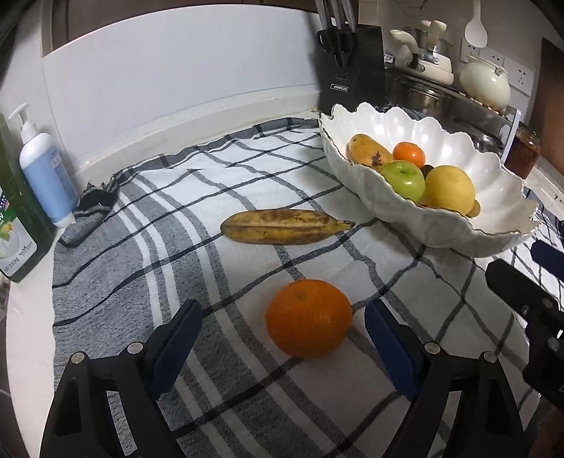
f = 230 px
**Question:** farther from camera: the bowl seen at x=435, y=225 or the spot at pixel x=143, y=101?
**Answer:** I'd go with the spot at pixel x=143, y=101.

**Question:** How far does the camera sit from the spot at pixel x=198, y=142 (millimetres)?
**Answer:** 353 millimetres.

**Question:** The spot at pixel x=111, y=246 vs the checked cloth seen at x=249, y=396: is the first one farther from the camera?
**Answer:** Yes.

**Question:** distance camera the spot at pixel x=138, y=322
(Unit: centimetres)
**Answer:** Somewhere near 13.3 centimetres.

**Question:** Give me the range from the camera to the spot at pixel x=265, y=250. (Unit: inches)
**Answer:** Looks like 7.3 inches.

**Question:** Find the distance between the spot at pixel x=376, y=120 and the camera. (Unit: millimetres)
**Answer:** 294 millimetres or so.

